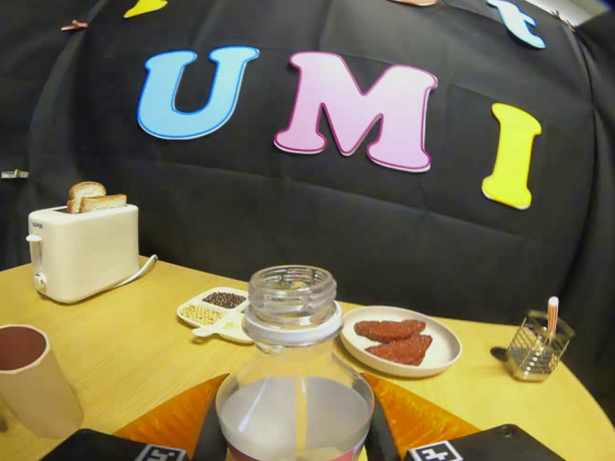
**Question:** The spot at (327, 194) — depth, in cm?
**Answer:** 62.5 cm.

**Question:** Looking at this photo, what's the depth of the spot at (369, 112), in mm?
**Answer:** 597 mm.

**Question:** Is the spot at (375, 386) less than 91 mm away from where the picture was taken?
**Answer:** No.

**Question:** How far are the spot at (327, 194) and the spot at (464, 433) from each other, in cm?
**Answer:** 58.1 cm.

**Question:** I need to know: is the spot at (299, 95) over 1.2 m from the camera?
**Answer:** No.

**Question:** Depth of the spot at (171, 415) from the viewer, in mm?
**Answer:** 85 mm.

